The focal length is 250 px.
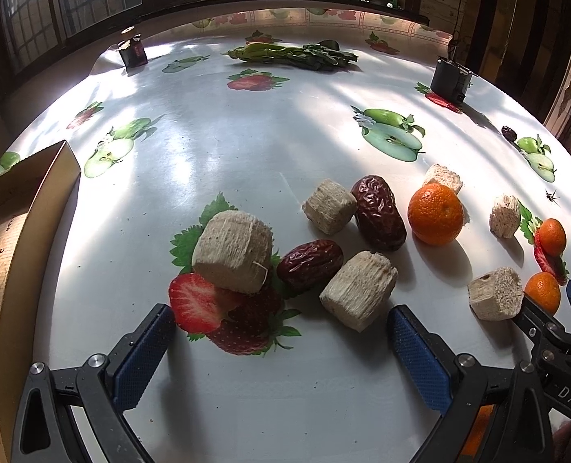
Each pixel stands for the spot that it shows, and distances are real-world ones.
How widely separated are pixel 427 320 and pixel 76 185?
0.285 meters

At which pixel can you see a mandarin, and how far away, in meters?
(435,214), 0.118 meters

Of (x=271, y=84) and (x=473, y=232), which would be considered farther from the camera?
(x=271, y=84)

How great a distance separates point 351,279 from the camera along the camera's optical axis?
0.099 m

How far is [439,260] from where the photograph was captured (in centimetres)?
13.0

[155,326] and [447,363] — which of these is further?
[155,326]

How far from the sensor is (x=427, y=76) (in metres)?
0.339

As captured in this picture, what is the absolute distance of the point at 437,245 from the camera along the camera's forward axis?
128 millimetres

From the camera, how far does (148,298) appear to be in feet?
0.376

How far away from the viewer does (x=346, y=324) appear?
0.100 meters

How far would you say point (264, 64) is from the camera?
0.314 metres

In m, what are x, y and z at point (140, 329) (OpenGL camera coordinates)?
(-0.058, -0.039, -0.083)

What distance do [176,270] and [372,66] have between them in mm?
408

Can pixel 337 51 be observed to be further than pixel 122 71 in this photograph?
No

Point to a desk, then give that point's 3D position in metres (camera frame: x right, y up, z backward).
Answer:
(242, 154), at (-0.032, 0.058, -0.179)

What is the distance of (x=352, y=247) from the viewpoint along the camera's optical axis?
13.5 centimetres

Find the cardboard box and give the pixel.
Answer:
[6,252]

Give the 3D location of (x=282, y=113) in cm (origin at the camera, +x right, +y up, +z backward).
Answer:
(-0.2, 11.1, -21.6)

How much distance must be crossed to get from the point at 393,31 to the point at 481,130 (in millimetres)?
370

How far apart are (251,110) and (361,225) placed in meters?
0.160
